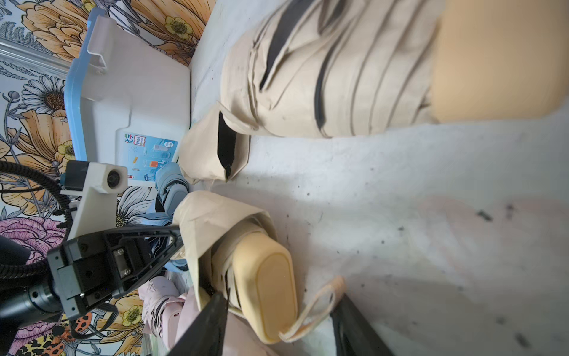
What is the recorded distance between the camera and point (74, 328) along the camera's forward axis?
1.943 ft

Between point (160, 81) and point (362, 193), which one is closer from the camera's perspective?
point (362, 193)

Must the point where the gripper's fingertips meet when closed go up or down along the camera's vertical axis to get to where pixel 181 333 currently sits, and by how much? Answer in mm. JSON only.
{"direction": "down", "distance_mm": 86}

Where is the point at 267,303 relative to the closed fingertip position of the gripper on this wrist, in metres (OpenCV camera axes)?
(-0.006, 0.003, 0.003)

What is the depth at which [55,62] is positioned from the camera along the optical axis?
0.592 metres

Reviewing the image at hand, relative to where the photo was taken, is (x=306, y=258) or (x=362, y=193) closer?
(x=362, y=193)

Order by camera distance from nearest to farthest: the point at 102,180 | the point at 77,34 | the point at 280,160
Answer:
the point at 280,160 < the point at 102,180 < the point at 77,34

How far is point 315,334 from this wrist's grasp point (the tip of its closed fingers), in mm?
40

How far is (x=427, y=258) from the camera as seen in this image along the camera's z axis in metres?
0.075

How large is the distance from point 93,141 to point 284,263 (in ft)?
1.528

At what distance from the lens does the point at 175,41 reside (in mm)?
503

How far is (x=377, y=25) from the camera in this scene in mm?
62

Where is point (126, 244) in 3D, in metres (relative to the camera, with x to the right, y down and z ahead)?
(-0.174, 0.062, 0.227)

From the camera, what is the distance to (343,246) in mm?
104

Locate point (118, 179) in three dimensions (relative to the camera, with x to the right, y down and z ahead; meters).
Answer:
(-0.205, -0.009, 0.254)

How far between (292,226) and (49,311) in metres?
0.286

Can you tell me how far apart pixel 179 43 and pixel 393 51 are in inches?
24.08

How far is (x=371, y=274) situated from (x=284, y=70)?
3.77 inches

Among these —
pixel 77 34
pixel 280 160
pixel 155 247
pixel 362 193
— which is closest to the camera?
pixel 362 193

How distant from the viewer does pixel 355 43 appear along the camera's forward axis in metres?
0.068

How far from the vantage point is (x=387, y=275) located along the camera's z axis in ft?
0.282

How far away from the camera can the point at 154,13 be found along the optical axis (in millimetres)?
438

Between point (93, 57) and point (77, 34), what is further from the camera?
point (77, 34)

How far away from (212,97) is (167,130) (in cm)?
15.0

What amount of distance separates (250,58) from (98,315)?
88.4cm

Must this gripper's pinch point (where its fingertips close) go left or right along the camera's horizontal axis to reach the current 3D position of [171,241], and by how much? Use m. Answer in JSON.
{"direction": "left", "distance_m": 0.129}

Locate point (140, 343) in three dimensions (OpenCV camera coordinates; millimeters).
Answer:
(-480, 505, 684)
